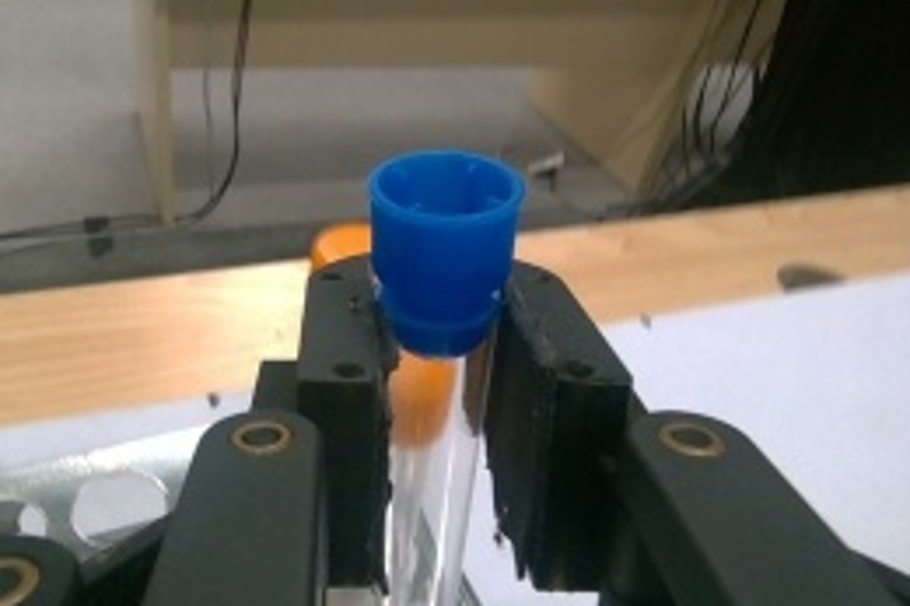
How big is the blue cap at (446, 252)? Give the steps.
Real span ≈ 2.7 cm
Edges: (446, 152), (446, 355)
Span in the image = 355 - 152 = 203 px
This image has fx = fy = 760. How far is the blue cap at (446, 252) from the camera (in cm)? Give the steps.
Depth = focal length × real span / span in the image = 760 × 2.7 / 203 = 10.1 cm
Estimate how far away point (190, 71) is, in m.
1.426
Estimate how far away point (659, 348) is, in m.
0.337
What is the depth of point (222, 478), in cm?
6.8
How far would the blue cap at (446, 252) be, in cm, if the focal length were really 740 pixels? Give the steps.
Depth = focal length × real span / span in the image = 740 × 2.7 / 203 = 9.8 cm
